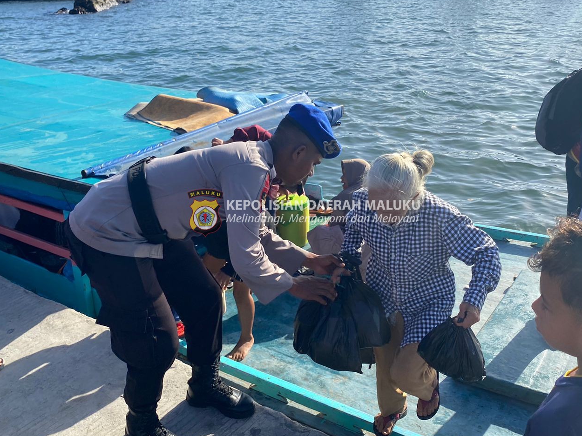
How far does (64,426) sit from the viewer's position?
10.2 feet

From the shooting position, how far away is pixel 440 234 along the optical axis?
8.92 feet

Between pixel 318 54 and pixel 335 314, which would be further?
pixel 318 54

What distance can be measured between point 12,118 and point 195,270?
3.93 meters

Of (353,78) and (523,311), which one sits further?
(353,78)

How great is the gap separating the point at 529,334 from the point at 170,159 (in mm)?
2674

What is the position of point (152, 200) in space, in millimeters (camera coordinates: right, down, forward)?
(-605, -78, 2504)

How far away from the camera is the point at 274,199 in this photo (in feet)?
11.1

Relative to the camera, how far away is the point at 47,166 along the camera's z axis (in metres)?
4.39

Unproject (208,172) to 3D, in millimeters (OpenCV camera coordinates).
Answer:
(-358, -197, 2481)

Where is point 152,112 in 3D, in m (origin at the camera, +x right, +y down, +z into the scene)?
(-1.37, -1.05, 5.71)

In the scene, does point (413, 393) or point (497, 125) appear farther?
point (497, 125)

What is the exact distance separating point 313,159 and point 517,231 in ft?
11.1

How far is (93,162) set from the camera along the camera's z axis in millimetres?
4508

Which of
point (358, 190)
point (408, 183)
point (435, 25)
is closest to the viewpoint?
point (408, 183)

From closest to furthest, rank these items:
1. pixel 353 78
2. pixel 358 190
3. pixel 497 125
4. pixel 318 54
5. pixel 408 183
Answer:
pixel 408 183 → pixel 358 190 → pixel 497 125 → pixel 353 78 → pixel 318 54

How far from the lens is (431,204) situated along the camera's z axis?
270cm

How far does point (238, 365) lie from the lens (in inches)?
139

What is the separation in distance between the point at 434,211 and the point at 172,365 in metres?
1.89

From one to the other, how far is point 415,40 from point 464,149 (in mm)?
13469

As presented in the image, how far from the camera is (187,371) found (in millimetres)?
3553

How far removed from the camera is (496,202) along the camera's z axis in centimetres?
877

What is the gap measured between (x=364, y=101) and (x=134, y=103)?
8.46 meters
